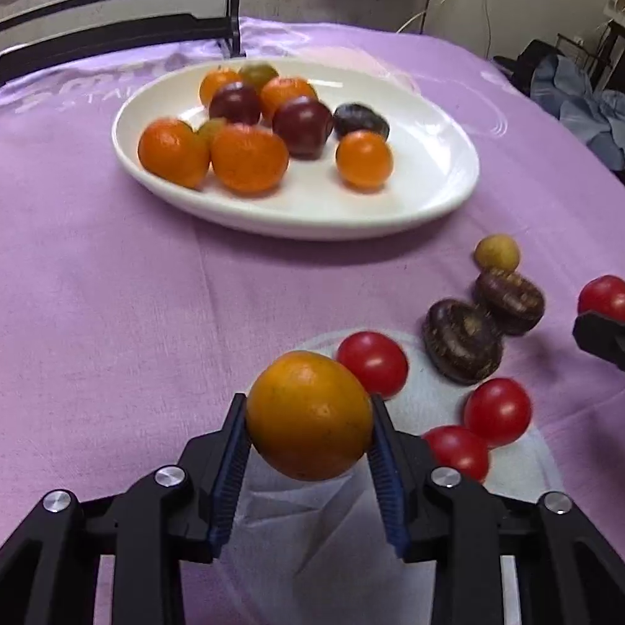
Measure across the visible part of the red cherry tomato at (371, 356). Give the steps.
Physical span ≈ 3.0 cm
Endpoints: (350, 335), (401, 387)
Span in pixels = √((401 - 350)² + (387 - 335)²) = 73 px
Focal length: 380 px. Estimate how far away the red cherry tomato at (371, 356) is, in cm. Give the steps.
Distance = focal length × physical span / span in pixels = 380 × 3.0 / 73 = 15.6 cm
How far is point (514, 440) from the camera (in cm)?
14.0
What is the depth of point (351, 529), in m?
0.126
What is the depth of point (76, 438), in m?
0.129
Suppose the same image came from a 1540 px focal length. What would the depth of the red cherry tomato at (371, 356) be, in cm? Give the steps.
Distance = focal length × physical span / span in pixels = 1540 × 3.0 / 73 = 63.3 cm
